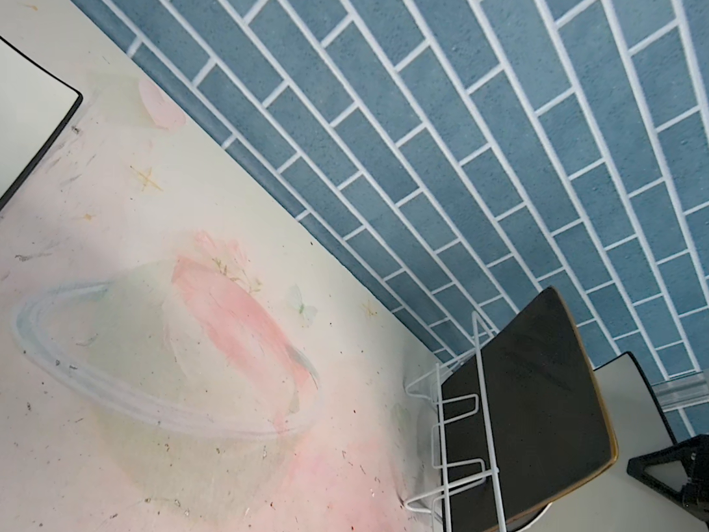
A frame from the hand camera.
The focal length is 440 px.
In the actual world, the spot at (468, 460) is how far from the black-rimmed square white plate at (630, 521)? I get 14.5 cm.
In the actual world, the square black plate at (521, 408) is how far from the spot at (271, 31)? I get 41.4 cm.
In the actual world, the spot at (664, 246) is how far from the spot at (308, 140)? I get 46.0 cm.
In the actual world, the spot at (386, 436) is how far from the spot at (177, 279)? I get 29.3 cm.
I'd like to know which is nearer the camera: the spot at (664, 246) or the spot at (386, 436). The spot at (386, 436), by the look of it.
